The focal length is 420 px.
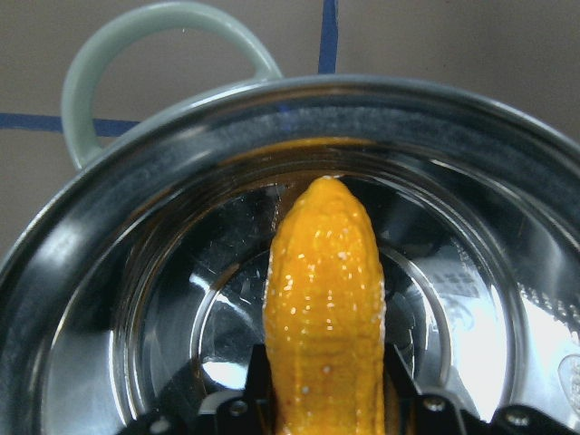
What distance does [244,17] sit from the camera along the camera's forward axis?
9.69 inches

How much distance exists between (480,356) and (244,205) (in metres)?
0.138

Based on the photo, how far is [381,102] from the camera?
12.6 centimetres

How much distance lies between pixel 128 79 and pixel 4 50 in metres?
0.075

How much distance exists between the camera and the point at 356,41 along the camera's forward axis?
24.8 cm

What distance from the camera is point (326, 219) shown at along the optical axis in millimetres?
142

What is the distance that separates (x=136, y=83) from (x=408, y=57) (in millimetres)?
162

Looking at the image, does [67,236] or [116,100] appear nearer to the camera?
[67,236]

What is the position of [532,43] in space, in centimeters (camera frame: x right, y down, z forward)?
(14.1, -10.2, 24.9)

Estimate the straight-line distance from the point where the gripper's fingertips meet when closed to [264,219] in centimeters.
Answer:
7.7

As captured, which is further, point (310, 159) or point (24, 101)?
point (24, 101)

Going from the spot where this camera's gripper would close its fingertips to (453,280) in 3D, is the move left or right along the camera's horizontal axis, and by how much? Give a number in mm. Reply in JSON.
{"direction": "right", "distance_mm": 67}

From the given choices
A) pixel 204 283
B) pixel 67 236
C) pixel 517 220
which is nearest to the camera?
pixel 67 236

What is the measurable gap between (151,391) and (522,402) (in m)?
0.173

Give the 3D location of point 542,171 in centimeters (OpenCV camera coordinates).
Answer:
(7.7, -1.3, 13.0)

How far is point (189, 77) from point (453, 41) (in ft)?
0.518

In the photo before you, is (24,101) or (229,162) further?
(24,101)

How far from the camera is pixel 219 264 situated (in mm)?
209

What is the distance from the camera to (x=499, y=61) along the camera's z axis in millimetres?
249

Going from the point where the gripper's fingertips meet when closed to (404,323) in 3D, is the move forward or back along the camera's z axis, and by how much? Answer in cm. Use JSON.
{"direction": "forward", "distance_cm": 6.0}

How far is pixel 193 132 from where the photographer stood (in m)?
0.130

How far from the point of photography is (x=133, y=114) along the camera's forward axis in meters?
0.250

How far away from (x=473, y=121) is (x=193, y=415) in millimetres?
184

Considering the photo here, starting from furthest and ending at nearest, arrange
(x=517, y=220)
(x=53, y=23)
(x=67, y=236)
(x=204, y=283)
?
(x=53, y=23) > (x=204, y=283) > (x=517, y=220) > (x=67, y=236)

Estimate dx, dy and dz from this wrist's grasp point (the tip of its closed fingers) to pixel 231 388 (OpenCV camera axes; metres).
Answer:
(-0.044, 0.030, 0.057)

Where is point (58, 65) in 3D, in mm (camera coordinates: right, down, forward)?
(-140, -88, 247)

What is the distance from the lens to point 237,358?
0.214 meters
